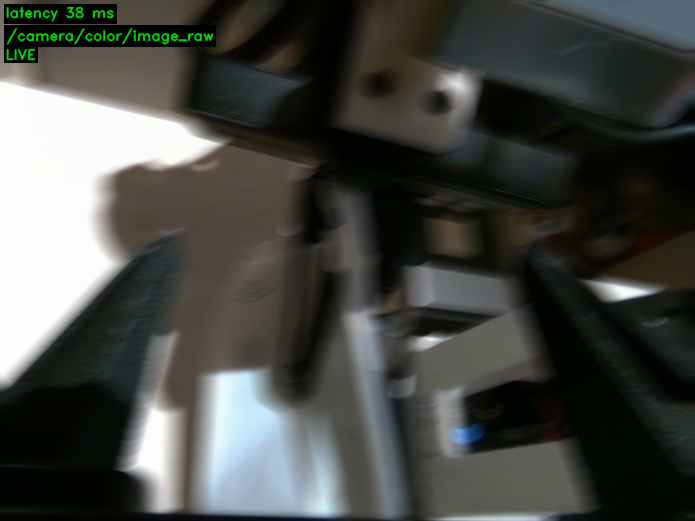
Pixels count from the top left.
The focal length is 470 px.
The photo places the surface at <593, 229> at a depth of 1819 mm.
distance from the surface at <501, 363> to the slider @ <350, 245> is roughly 301 mm
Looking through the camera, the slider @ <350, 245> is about 134 mm away.
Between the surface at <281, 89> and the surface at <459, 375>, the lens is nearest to the surface at <281, 89>.
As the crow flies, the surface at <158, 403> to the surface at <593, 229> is 1881 mm.
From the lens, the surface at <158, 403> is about 244 mm away.
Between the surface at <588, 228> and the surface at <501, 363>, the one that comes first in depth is the surface at <501, 363>.
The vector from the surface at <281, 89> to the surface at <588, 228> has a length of 1908 mm.
